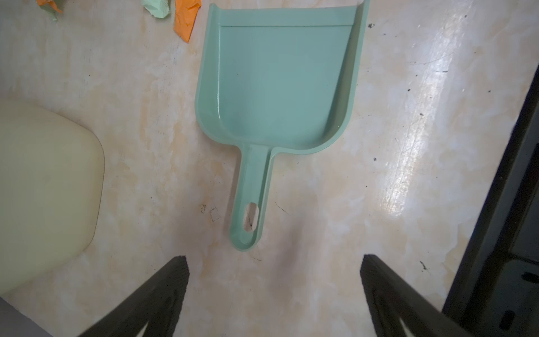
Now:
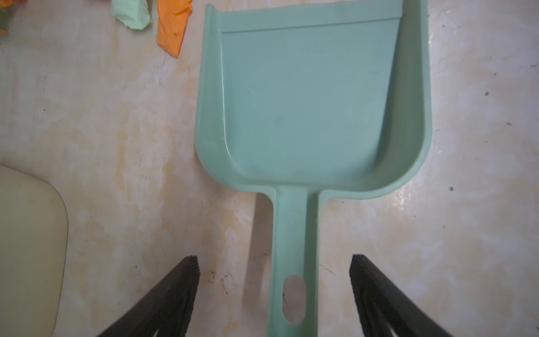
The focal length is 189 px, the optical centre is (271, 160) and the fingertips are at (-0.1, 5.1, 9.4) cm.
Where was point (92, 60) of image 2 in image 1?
[125, 39]
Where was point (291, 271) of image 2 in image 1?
[250, 200]
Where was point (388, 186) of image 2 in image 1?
[318, 146]
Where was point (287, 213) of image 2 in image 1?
[253, 162]
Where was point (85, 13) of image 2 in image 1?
[121, 1]
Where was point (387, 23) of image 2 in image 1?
[342, 28]
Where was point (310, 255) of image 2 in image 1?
[263, 189]
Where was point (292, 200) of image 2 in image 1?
[257, 153]
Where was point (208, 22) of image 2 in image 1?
[210, 17]
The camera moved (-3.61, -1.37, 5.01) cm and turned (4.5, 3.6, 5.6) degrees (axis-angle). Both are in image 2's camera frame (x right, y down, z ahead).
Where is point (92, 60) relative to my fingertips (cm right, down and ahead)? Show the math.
Same point in image 1: (125, 39)
Lens distortion: small
With the camera's turn undone = (125, 39) rotated by (-4.5, -3.6, -5.6) degrees = (101, 68)
Parallax in x = 101 - 92 = 9 px, too small to triangulate
Estimated depth ≈ 17.6 cm
Right of the camera ≈ -16.8 cm
Down from the camera ≈ -8.7 cm
Offset = (right, down, depth) - fingertips = (-16.8, -8.7, 17.6) - (-0.1, 5.1, 9.4) = (-16.7, -13.8, 8.2) cm
Between the fingers? no
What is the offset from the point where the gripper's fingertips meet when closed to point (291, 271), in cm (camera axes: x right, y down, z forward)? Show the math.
Same point in image 1: (250, 200)
Lens distortion: small
With the camera's turn undone = (250, 200) rotated by (-4.5, -3.6, -5.6) degrees = (242, 219)
Parallax in y = 219 - 271 = -52 px
Pixels from centre = 219 - 160 = 59 px
Depth = (focal length * move down - pixels from centre * move ahead) / parallax = (189 * (-1.37) - 59 * 5.01) / (-52) = (-258.93 - 295.59) / (-52) = -554.52 / (-52) = 10.7 cm
Right of the camera ≈ 1.1 cm
Down from the camera ≈ 5.9 cm
Offset = (right, down, depth) - fingertips = (1.1, 5.9, 10.7) - (-0.1, 5.1, 9.4) = (1.2, 0.8, 1.3) cm
Between the fingers? maybe
